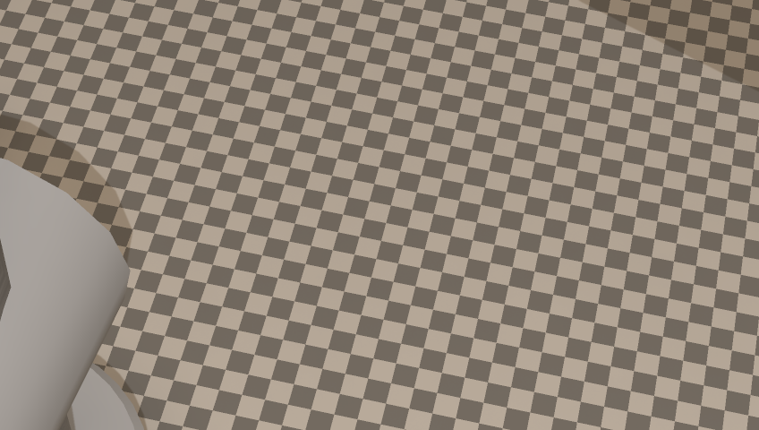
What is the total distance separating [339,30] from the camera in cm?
88.2

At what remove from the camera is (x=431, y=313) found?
30.80 inches

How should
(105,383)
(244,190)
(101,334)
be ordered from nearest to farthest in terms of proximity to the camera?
1. (101,334)
2. (105,383)
3. (244,190)

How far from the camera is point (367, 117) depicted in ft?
2.783

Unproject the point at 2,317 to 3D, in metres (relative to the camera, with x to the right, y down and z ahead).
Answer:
(-0.130, 0.035, 0.570)

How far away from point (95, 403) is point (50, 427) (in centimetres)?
12.1

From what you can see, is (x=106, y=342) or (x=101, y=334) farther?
(x=106, y=342)

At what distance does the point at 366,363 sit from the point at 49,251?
0.708 ft

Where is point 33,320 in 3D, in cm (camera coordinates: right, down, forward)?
(-12.1, 3.7, 58.0)

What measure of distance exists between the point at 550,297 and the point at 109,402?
0.216 meters

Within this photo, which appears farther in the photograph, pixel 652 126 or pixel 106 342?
pixel 652 126

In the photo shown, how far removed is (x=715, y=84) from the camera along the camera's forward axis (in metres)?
0.866

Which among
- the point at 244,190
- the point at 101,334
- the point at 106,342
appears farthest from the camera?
the point at 244,190

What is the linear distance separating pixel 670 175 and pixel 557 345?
0.387 ft

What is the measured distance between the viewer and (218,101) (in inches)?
33.54

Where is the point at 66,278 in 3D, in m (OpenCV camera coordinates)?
(-0.112, 0.023, 0.594)

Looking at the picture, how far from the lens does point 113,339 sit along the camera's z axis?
2.527 feet

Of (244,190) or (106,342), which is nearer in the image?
(106,342)

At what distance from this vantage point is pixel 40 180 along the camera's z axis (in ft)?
1.960

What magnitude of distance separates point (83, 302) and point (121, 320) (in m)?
0.176

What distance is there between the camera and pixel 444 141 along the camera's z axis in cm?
84.1

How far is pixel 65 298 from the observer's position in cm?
59.2

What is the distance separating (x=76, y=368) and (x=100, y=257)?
41 millimetres
